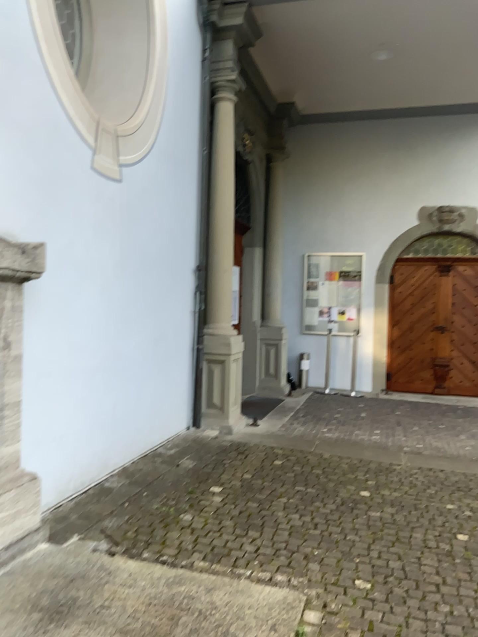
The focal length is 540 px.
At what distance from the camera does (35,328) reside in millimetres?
3121

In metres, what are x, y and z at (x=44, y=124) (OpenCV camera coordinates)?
(-1.15, -1.11, 3.18)

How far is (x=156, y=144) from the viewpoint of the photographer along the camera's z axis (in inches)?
187

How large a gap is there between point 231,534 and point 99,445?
129cm

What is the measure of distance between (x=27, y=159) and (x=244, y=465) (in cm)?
299

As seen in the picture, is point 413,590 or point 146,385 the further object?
point 146,385

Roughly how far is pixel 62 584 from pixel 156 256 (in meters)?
2.95

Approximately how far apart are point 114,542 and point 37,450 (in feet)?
2.32

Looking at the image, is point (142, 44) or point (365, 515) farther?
point (142, 44)

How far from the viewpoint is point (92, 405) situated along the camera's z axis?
3.83 metres

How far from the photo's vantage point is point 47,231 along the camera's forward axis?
3.23 meters

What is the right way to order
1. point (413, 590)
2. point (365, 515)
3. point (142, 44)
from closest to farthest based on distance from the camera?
point (413, 590) → point (365, 515) → point (142, 44)

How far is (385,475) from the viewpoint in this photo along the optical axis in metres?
4.58

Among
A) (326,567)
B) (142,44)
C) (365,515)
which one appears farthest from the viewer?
(142,44)

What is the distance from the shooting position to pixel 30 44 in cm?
299

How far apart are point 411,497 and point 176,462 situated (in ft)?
6.29

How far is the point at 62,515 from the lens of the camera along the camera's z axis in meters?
3.29

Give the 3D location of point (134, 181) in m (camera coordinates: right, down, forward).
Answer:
(-0.84, -1.06, 4.36)

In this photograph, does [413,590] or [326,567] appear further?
[326,567]

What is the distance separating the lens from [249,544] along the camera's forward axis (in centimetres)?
308

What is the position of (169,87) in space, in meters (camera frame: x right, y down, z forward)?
(-0.63, -2.08, 4.95)

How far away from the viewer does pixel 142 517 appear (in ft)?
11.1

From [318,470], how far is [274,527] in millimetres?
1344
